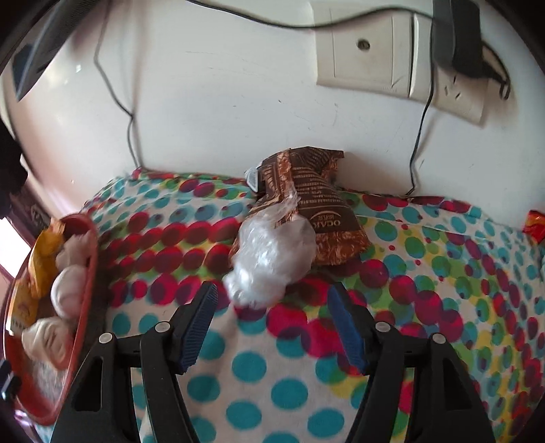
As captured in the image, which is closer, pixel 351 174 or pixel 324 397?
pixel 324 397

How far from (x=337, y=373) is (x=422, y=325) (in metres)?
0.08

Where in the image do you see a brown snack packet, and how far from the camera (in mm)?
(307, 204), 149 mm

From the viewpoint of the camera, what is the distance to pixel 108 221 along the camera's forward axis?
0.24m

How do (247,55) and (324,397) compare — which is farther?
(247,55)

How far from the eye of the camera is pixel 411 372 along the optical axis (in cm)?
10.0

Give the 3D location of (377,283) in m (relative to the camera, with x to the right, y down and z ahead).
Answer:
(0.086, 0.042, 0.152)

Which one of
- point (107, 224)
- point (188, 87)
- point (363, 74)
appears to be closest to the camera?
point (363, 74)

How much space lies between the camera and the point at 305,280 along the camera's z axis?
163mm

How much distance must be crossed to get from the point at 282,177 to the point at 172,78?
180 millimetres

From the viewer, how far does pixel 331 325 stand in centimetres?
13.7

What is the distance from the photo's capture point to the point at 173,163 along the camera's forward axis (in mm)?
276

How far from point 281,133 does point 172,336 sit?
0.663ft

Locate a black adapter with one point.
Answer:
(458, 34)

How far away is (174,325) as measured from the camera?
74 millimetres

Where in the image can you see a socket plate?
(364, 44)

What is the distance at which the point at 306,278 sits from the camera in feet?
0.54

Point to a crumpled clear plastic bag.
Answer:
(273,262)

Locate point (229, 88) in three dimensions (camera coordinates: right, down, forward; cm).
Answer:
(-4.3, -14.5, 17.4)

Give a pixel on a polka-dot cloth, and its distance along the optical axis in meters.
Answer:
(259, 368), 0.123 meters

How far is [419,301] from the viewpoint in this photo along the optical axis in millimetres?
135

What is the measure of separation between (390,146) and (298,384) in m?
0.22
